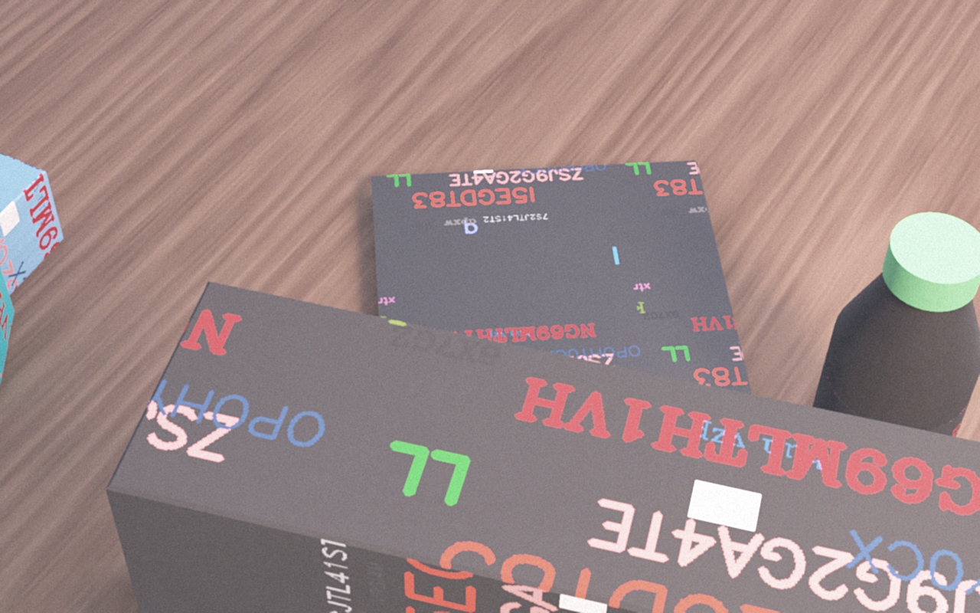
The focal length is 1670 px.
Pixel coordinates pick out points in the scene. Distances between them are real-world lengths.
Between the spot at <159, 364> and the spot at <704, 244>, what's the distance? Answer: About 9.2 in.
Along the viewing direction, how far away is the spot at <222, 438>? Answer: About 12.0 in.
Tell me how far into the scene the spot at <159, 364> sits, measured from the camera. Answer: About 26.7 in.
